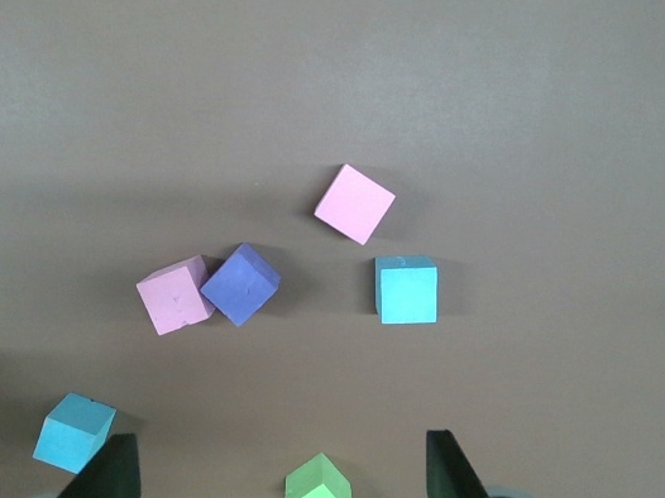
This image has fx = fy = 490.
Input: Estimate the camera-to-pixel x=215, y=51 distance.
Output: 51.8 cm
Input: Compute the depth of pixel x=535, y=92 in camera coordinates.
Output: 53.0 cm
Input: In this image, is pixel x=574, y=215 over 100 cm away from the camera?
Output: Nope
